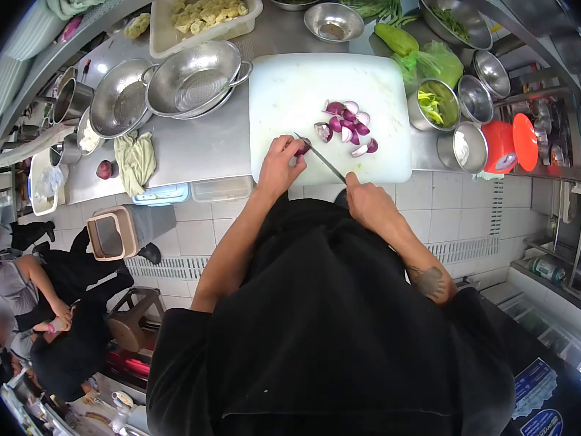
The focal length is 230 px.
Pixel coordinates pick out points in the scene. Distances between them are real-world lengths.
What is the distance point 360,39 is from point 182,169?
0.607m

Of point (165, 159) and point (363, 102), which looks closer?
point (363, 102)

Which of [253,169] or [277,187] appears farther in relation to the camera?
[253,169]

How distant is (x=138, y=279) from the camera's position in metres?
1.572

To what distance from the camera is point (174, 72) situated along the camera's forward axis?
0.432m

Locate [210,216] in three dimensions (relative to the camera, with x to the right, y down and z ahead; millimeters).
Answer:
(-527, -12, 1423)

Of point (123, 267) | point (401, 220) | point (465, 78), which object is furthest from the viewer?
point (123, 267)

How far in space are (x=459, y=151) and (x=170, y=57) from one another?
832 mm

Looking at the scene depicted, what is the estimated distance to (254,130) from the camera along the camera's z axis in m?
0.494

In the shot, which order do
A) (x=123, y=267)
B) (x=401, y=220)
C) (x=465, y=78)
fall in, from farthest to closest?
1. (x=123, y=267)
2. (x=465, y=78)
3. (x=401, y=220)

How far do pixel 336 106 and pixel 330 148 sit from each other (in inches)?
3.99

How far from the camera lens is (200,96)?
0.462 meters

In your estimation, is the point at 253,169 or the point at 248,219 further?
the point at 253,169

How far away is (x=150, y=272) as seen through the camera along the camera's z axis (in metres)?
1.556

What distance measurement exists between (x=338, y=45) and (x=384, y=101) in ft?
0.686

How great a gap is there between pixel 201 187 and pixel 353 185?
729 millimetres

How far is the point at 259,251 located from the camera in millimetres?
406

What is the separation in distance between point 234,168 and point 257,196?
0.153 metres

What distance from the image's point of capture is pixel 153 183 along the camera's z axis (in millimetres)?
548

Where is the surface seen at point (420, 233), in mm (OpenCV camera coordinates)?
(910, 103, 1380)

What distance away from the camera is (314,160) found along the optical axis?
1.672ft

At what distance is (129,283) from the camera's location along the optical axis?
159.1cm

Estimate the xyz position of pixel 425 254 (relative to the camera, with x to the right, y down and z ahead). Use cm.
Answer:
(23.1, 6.2, 33.3)
